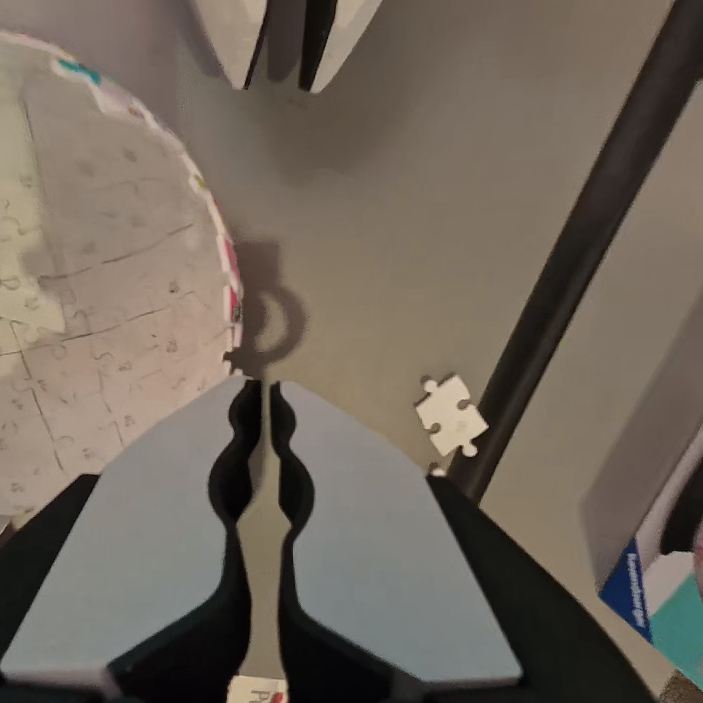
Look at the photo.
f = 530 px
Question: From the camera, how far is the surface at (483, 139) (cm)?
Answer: Looks like 24.1 cm.

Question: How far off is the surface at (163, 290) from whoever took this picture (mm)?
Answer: That's 150 mm.

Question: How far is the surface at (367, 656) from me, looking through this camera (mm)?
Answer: About 61 mm.

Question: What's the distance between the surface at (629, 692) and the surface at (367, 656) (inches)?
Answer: They're about 1.2 in apart.

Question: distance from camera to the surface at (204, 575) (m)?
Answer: 0.068 m or so.

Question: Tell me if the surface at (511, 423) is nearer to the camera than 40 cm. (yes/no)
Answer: yes

